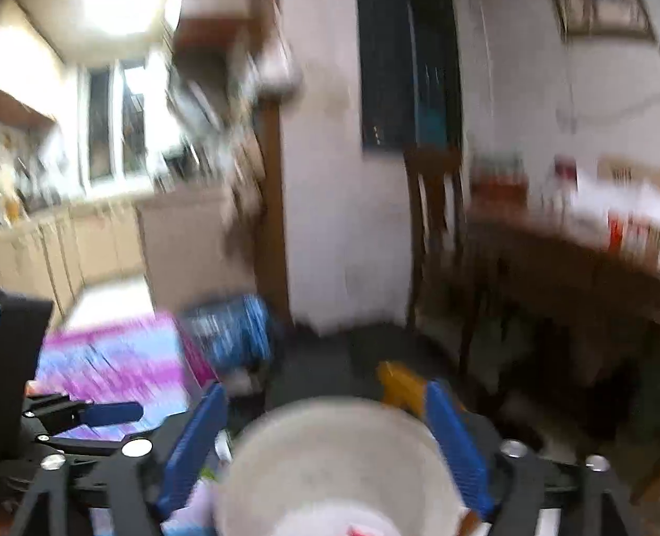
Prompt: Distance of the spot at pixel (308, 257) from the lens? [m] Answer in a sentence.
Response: The spot at pixel (308, 257) has a depth from the camera of 1.30 m.

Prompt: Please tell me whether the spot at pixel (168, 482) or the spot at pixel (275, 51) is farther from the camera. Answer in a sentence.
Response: In this photo, of the spot at pixel (168, 482) and the spot at pixel (275, 51), the more distant one is the spot at pixel (275, 51).

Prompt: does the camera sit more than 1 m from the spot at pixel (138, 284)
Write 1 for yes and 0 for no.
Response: 1

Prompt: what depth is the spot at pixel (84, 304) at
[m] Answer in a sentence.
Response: The spot at pixel (84, 304) is at a depth of 2.06 m.

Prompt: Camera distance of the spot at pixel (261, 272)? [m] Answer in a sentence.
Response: The spot at pixel (261, 272) lies at roughly 1.43 m from the camera.

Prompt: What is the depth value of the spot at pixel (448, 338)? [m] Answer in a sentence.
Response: The camera depth at the spot at pixel (448, 338) is 1.54 m.

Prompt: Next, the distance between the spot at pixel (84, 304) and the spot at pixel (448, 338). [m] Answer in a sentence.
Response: The distance from the spot at pixel (84, 304) to the spot at pixel (448, 338) is 2.68 m.

